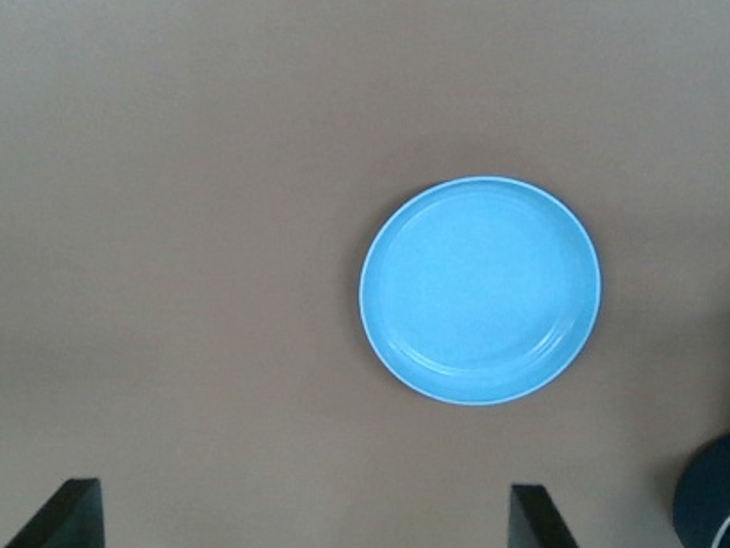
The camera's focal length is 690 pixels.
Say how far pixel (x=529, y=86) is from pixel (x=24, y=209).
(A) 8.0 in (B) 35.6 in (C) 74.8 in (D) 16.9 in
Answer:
D
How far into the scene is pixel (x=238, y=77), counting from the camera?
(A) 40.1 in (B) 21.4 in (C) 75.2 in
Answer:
B
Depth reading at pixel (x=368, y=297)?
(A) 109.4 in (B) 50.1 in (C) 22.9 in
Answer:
C
